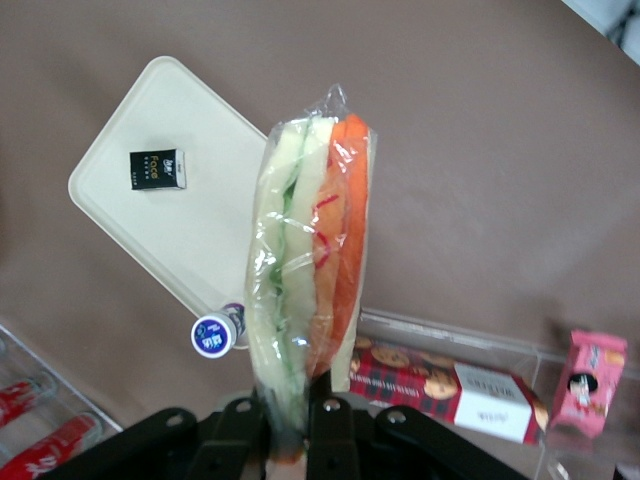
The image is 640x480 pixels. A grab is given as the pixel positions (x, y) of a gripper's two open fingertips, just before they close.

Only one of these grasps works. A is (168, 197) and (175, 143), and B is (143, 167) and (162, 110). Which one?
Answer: A

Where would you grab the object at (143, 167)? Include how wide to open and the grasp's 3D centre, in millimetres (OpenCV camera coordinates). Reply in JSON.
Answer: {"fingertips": [[160, 146], [163, 197]], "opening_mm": 75, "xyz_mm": [-238, -101, 562]}

